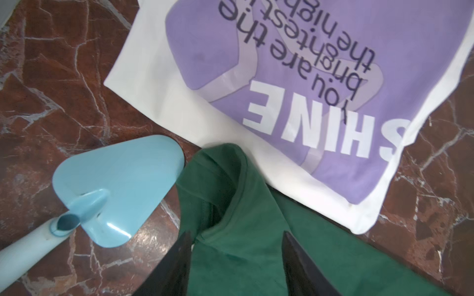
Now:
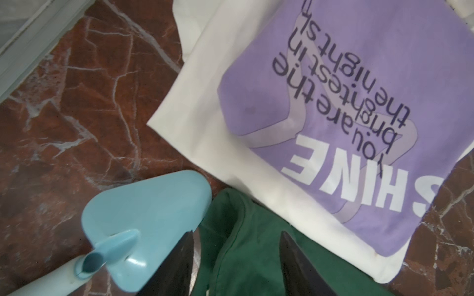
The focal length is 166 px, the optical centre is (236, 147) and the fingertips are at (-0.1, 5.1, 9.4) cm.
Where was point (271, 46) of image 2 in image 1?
out of view
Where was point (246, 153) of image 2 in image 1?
[210, 111]
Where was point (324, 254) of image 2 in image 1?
[300, 211]
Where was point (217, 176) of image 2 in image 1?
[187, 139]
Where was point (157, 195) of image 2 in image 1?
[126, 158]
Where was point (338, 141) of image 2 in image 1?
[295, 86]
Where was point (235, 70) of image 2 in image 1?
[177, 14]
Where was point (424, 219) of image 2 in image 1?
[403, 173]
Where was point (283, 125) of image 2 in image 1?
[235, 71]
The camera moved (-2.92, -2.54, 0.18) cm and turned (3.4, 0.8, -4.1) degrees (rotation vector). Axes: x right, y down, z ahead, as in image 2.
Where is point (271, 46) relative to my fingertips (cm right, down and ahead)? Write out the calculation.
In image 1: out of view, so can't triangulate
Depth ~ 10.3 cm
Right of the camera ~ 2.2 cm
Down from the camera ~ -5.9 cm
Offset = (right, down, depth) - fingertips = (2.2, -5.9, 10.3) - (-0.1, 5.1, 9.4) = (2.3, -11.0, 0.9) cm
Between the fingers? no
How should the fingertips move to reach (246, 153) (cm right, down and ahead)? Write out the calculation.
In image 1: (210, 111)
Lens distortion: small
Corrected for the turn = (210, 111) rotated by (-3.4, -0.8, 4.1) degrees = (210, 119)
Disparity in x = 210 - 246 = -36 px
Pixels from centre = 210 - 236 = -26 px
Depth = (focal length * move right - pixels from centre * move ahead) / disparity = (166 * (-2.92) - (-26) * 0.18) / (-36) = (-484.72 - (-4.68)) / (-36) = -480.04 / (-36) = 13.3 cm
Right of the camera = (x - centre x) * depth / focal length = (246 - 236) * 13.3 / 166 = 0.8 cm
Down from the camera = (y - centre y) * depth / focal length = (153 - 147) * 13.3 / 166 = 0.5 cm
Offset = (right, down, depth) - fingertips = (0.8, 0.5, 13.3) - (-0.1, 5.1, 9.4) = (0.9, -4.6, 3.9) cm
Between the fingers? no
